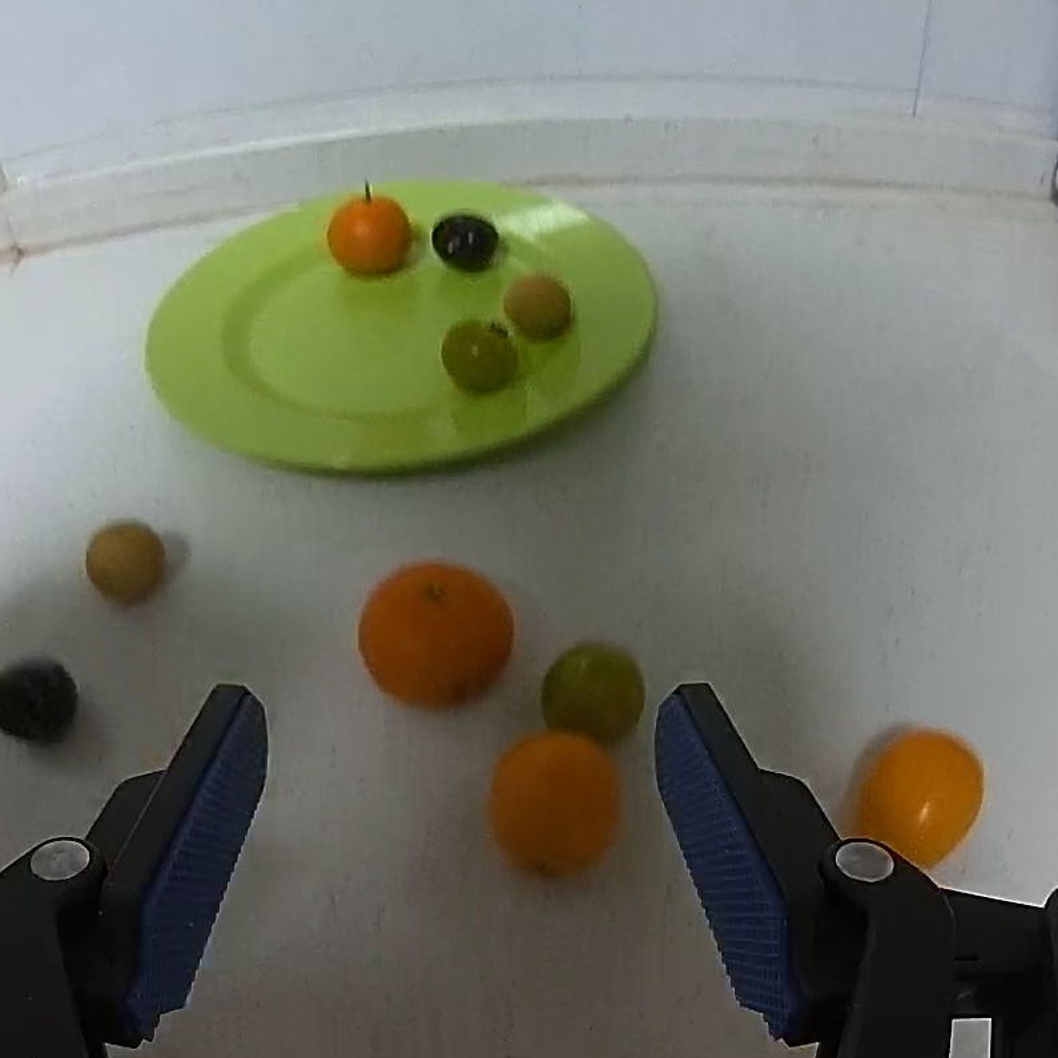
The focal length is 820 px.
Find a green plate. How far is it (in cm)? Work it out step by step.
Position in the image: (289, 359)
Endpoints: (148, 369), (652, 285)
Size in pixels = √((652 - 148)² + (369 - 285)²) = 511 px
Real size ≈ 21.1 cm
Depth = focal length × real size / size in pixels = 820 × 21.1 / 511 = 33.9 cm
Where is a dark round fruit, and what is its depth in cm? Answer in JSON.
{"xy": [31, 695], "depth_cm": 20.2}
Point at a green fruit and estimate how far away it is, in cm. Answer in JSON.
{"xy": [592, 695], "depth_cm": 19.3}
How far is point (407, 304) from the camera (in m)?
0.358
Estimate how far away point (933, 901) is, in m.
0.064
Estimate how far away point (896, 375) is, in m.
0.311
